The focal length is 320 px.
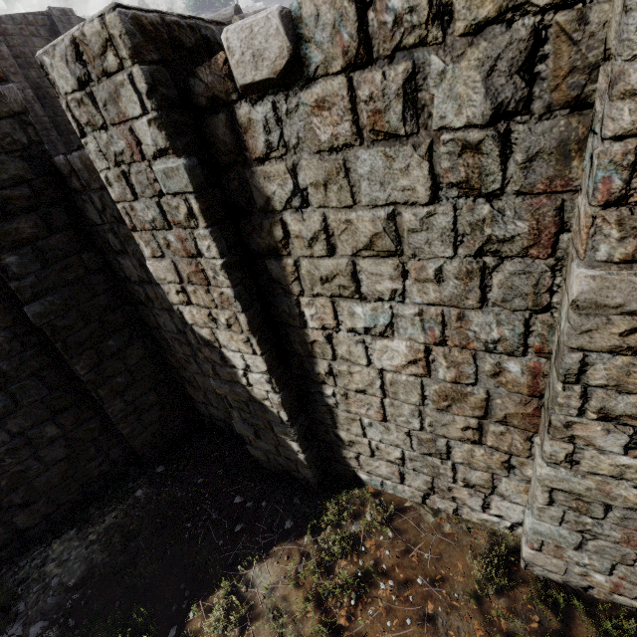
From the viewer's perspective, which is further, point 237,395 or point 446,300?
point 237,395

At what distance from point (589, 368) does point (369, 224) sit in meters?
1.97

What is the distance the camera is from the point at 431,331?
3.15 metres

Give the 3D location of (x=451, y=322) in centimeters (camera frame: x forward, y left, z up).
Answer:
(300, -125, -4)

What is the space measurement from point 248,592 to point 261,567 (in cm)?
32

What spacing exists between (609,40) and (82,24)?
360 cm

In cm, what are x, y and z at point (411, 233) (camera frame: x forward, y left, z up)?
(269, -79, 72)

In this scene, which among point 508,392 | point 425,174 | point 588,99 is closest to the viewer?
point 588,99

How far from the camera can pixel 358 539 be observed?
4750mm

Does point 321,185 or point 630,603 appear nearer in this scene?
point 321,185

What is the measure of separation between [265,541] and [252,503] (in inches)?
28.6

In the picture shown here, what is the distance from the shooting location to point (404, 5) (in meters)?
1.93

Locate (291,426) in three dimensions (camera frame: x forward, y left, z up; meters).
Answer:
(4.68, 0.40, -1.59)

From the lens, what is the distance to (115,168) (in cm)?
327

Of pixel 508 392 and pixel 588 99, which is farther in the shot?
pixel 508 392

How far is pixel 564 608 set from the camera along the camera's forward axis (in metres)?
3.68

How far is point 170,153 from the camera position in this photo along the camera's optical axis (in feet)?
9.33

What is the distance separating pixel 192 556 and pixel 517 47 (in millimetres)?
6943

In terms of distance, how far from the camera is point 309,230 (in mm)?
3121

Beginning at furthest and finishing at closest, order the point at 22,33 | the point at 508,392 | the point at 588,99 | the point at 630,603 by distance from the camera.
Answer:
the point at 22,33
the point at 630,603
the point at 508,392
the point at 588,99

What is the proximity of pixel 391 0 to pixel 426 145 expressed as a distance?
847 mm

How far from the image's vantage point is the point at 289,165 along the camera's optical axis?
2838 millimetres

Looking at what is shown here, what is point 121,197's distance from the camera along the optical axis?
3484 mm
